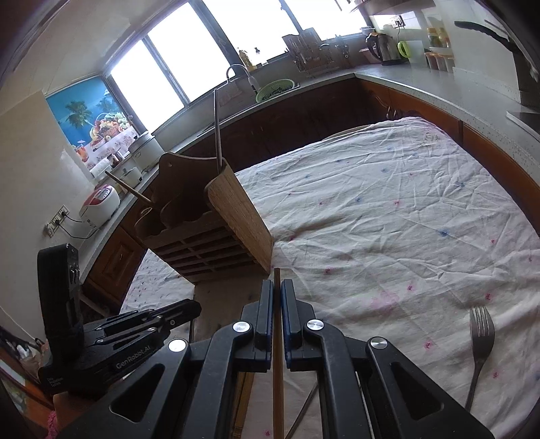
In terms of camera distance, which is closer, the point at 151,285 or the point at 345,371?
the point at 345,371

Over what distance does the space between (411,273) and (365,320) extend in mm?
69

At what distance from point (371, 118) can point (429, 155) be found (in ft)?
3.158

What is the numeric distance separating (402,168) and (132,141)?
2.485 metres

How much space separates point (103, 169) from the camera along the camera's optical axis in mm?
1290

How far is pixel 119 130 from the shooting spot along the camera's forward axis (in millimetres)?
1584

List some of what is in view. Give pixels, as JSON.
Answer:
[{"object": "fork", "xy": [481, 341]}]

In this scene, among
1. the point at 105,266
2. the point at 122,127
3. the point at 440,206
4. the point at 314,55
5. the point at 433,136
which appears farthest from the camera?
the point at 122,127

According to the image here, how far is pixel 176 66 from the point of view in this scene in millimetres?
1424

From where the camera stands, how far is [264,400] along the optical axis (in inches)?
6.06

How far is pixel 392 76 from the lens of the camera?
56.3 centimetres

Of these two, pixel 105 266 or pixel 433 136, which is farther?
pixel 105 266

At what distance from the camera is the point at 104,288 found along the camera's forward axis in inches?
29.49

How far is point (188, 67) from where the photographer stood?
4.743 ft

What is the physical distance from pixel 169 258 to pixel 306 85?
120.9 centimetres

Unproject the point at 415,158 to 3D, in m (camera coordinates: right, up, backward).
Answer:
(0.242, 0.125, -0.281)

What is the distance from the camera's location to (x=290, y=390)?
0.503 ft

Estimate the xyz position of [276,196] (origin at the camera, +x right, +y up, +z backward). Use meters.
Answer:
(0.005, 0.066, -0.380)
